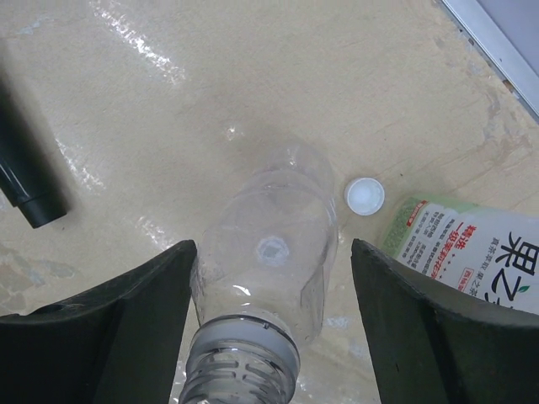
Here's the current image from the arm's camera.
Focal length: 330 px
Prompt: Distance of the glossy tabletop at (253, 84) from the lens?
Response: 10.3 inches

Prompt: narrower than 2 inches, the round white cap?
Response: yes

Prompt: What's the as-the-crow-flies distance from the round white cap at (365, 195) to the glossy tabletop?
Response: 5.0 inches

